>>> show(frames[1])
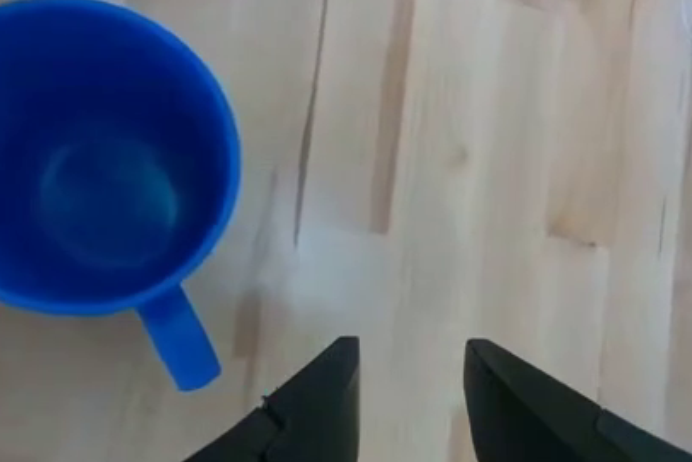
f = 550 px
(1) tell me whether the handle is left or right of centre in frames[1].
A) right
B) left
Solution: B) left
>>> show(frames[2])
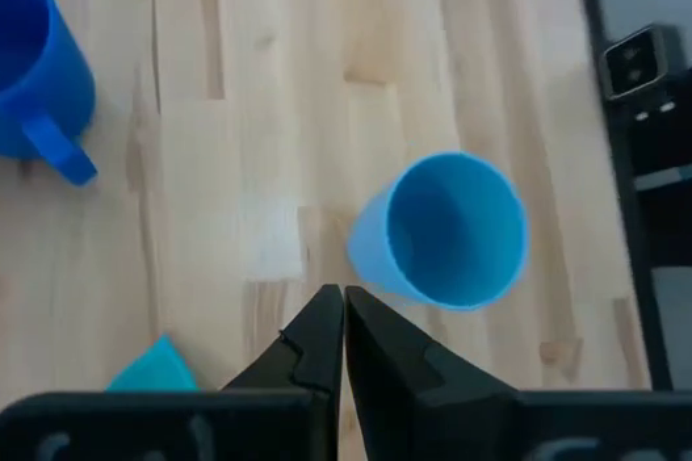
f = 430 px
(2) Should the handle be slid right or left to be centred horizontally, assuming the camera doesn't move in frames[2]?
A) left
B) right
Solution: B) right
